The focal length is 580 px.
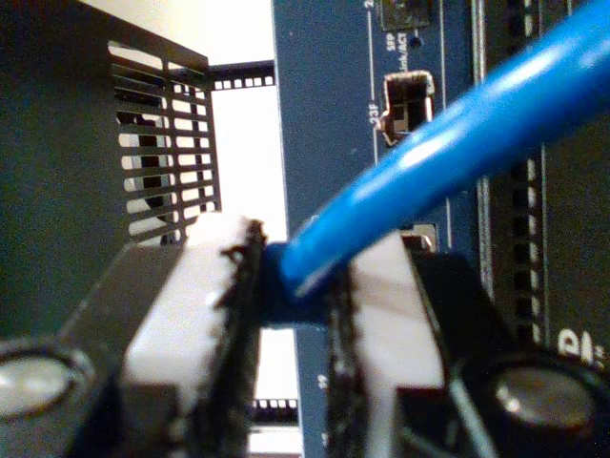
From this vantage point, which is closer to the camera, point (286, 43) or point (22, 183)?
point (286, 43)

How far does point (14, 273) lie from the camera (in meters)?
0.26

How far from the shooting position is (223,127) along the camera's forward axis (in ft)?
2.50

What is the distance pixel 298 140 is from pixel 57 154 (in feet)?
0.69

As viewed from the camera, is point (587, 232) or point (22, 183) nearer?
point (587, 232)

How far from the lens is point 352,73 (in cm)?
13.0

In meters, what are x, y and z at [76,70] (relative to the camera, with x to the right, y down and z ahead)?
(-0.129, -0.086, 0.321)

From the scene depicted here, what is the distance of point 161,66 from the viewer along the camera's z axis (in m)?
0.45

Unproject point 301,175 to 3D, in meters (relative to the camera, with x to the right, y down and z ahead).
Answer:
(-0.002, -0.012, 0.133)

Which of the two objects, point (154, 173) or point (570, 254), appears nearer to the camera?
point (570, 254)

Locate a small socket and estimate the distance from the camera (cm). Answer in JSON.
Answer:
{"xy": [408, 104], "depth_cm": 12.8}

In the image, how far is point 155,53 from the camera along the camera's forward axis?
1.427 feet

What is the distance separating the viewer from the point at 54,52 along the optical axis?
302 millimetres

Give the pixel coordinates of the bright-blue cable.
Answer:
(449, 143)

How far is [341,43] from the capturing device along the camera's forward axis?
12.9 cm

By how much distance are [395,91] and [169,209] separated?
13.03 inches

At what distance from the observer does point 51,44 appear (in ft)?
0.98

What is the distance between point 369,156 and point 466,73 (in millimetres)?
27

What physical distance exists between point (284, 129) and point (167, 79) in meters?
0.34
